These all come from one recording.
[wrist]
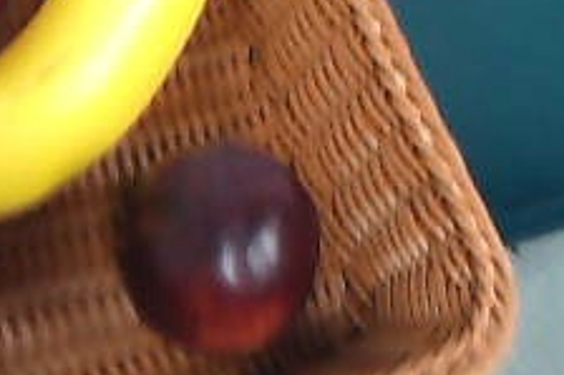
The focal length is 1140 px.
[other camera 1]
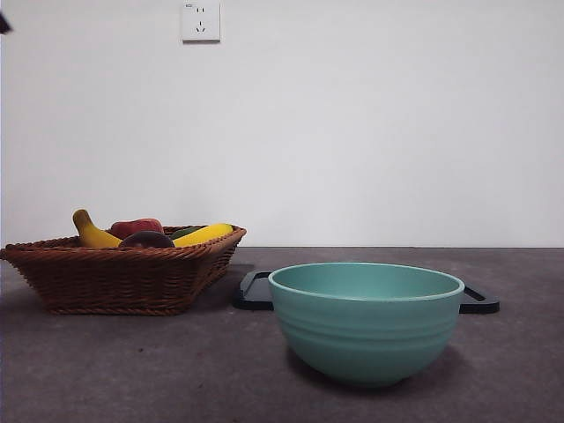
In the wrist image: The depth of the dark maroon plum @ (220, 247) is 13 in.
